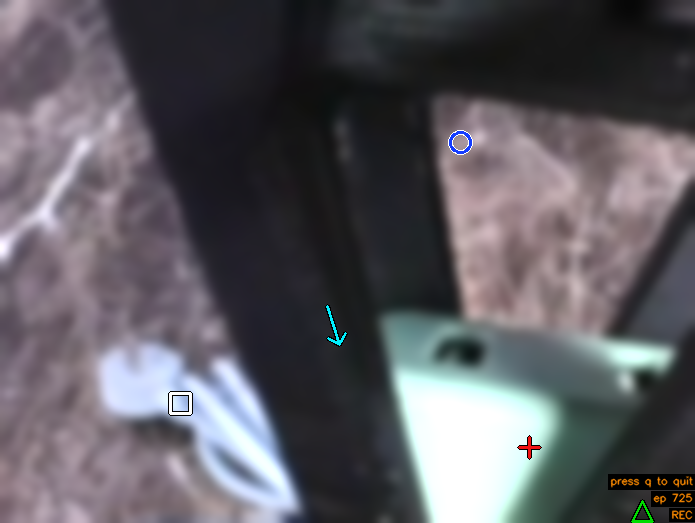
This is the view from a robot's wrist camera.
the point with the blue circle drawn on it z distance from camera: 41.3 cm
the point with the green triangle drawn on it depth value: 6.3 cm
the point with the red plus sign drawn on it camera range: 7.7 cm
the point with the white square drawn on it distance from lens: 34.2 cm
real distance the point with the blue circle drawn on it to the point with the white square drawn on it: 17.9 cm
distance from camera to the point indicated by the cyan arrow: 6.5 cm
